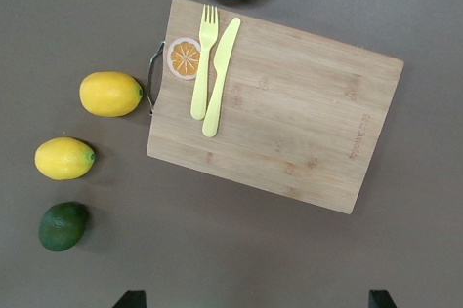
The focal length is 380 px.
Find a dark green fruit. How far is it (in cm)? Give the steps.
Pixel: (63, 225)
Endpoints: (54, 251), (71, 202)
Apparent size = sqrt((71 - 54)^2 + (251 - 202)^2) = 52 px
Physical size ≈ 7.9 cm
Distance = focal length * physical size / apparent size = 380 * 7.9 / 52 = 57.7 cm
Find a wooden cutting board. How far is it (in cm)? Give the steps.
Pixel: (289, 113)
Endpoints: (161, 75), (378, 138)
Apparent size = sqrt((378 - 161)^2 + (138 - 75)^2) = 226 px
Physical size ≈ 32.5 cm
Distance = focal length * physical size / apparent size = 380 * 32.5 / 226 = 54.6 cm
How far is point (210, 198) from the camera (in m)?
0.61
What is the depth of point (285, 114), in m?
0.55
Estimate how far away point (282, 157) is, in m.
0.56
